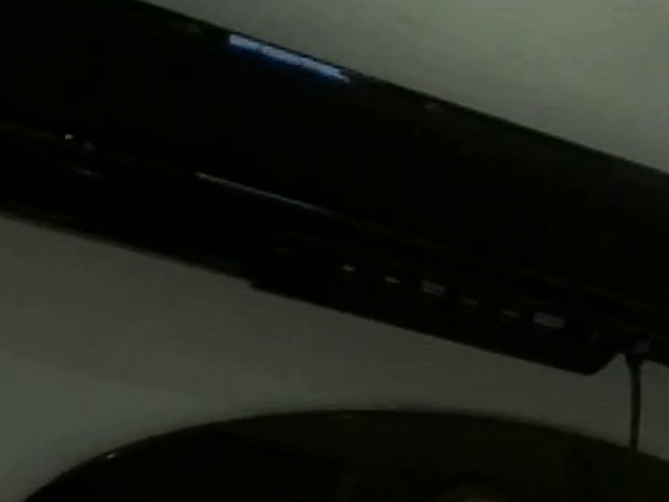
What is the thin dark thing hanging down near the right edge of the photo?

A cable

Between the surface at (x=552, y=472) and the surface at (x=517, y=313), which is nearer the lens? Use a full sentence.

Comparing the surface at (x=517, y=313) and the surface at (x=552, y=472), the smaller distance from the camera belongs to the surface at (x=517, y=313).

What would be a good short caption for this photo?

Dim close-up of a glossy black device's lower edge

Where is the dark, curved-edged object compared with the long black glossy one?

The dark, curved-edged object is below the long black glossy one.

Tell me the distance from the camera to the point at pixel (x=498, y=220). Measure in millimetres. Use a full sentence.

The point at pixel (x=498, y=220) appears at a camera distance of 359 mm.

